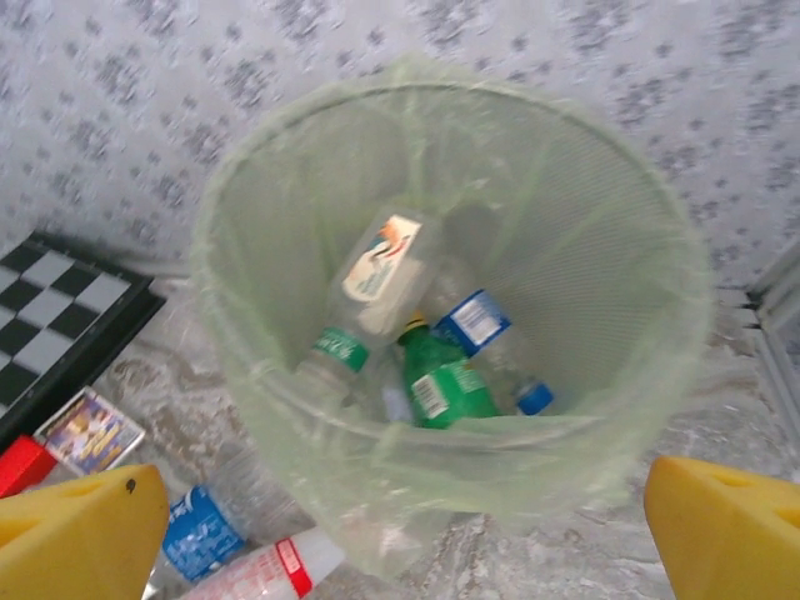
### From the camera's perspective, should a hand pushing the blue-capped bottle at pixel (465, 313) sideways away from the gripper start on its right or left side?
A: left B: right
A

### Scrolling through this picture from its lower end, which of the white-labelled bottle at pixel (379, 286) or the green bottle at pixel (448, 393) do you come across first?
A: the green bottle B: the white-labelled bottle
A

